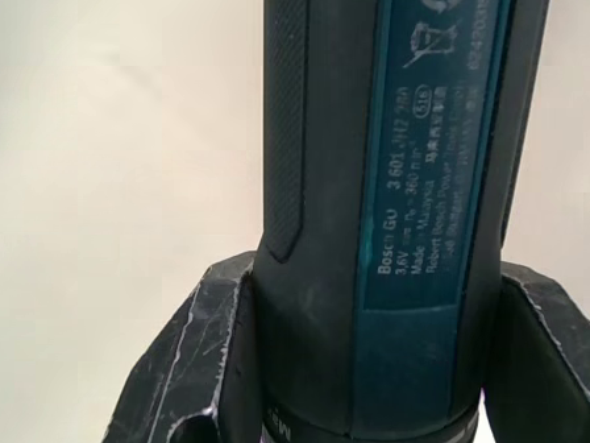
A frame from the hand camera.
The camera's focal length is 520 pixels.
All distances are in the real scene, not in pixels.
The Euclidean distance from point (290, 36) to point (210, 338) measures 0.038 m.
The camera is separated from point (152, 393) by 0.062 m.
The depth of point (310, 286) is 0.068 m.
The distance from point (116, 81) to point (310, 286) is 0.109 m.
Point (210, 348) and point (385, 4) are 0.045 m apart.
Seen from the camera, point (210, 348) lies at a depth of 0.065 m.
